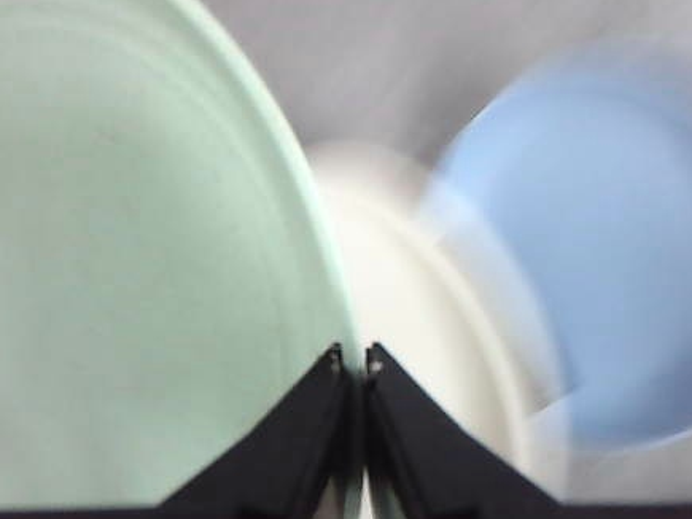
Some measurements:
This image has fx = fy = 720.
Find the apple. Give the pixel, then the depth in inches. I can't find the apple in this picture.
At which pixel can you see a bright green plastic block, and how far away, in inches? I can't see the bright green plastic block here.
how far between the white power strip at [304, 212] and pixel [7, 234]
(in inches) I don't see any white power strip in this image.
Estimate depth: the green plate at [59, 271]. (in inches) About 6.9 inches.
